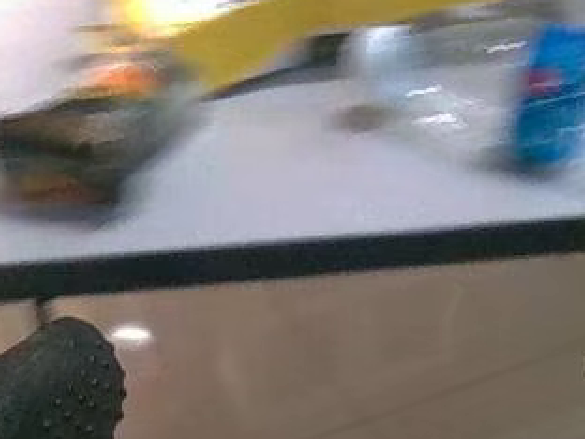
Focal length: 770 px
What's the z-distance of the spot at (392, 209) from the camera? 265 mm
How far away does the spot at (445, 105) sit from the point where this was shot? 334 mm
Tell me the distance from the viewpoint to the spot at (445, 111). 328 mm
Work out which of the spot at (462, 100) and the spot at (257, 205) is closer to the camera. the spot at (257, 205)
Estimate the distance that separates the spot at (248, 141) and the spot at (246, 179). 30 mm
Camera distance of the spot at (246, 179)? 286 mm
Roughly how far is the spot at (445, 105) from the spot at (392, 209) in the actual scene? 88 mm
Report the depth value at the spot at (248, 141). 311 mm
